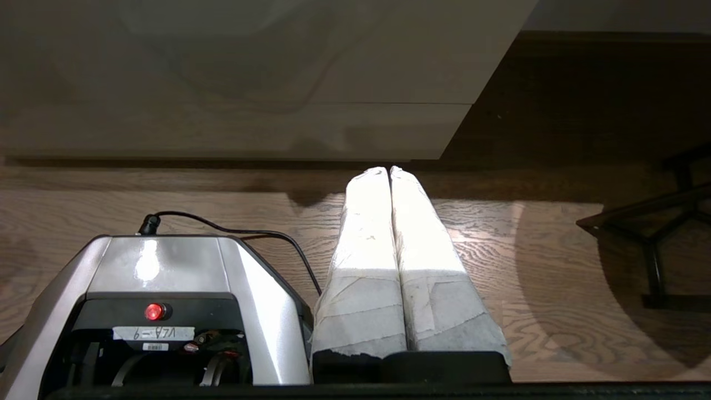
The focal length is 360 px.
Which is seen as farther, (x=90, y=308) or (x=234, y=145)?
(x=234, y=145)

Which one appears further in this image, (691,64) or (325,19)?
(691,64)

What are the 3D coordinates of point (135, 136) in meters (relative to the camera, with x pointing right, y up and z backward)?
(-0.431, 0.127, -0.668)

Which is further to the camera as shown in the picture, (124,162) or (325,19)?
(124,162)

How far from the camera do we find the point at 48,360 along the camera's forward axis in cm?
50.1

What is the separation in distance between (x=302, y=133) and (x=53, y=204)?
24.82 inches

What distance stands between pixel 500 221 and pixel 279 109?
512 mm

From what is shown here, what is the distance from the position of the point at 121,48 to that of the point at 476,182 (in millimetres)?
675

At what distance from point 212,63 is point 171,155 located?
1.200 ft

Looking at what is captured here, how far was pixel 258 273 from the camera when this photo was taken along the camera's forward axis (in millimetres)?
545

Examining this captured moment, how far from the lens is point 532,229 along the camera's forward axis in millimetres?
768

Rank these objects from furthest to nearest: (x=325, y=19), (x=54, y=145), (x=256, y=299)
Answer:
1. (x=54, y=145)
2. (x=256, y=299)
3. (x=325, y=19)

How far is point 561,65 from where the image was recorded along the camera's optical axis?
0.872 m

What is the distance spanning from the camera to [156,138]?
678 millimetres

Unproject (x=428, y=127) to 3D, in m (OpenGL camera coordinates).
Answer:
(0.117, 0.134, -0.636)

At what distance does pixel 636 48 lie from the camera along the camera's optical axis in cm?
87.4

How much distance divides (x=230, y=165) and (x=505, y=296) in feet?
2.184

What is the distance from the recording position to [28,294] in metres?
0.755

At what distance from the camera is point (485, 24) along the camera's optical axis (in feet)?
1.302

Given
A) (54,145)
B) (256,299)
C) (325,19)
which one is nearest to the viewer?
(325,19)

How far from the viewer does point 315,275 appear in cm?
75.9

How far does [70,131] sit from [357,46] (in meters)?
0.580

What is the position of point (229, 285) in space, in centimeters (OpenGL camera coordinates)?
(-20.0, -12.4, -53.2)
